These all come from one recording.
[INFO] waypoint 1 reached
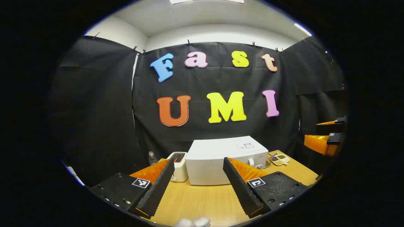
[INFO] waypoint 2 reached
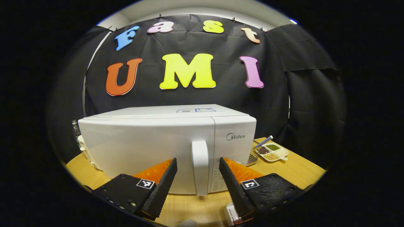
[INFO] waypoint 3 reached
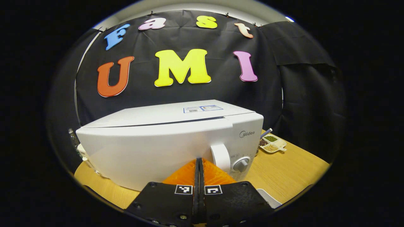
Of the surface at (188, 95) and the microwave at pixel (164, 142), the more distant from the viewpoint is the surface at (188, 95).
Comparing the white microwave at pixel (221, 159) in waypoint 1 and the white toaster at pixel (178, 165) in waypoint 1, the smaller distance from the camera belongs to the white microwave.
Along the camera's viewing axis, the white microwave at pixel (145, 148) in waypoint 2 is 12.7 cm out.
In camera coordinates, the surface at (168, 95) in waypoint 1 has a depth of 82.8 cm.
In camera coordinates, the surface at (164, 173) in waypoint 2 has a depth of 8.5 cm.
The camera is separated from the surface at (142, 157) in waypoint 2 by 12.9 cm.
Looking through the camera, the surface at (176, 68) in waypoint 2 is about 56.1 cm away.
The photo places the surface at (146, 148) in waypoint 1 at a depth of 80.1 cm.
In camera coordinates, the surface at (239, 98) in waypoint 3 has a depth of 67.0 cm.
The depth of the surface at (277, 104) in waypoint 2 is 66.1 cm.
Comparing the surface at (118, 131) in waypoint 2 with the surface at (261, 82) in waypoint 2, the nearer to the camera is the surface at (118, 131) in waypoint 2.
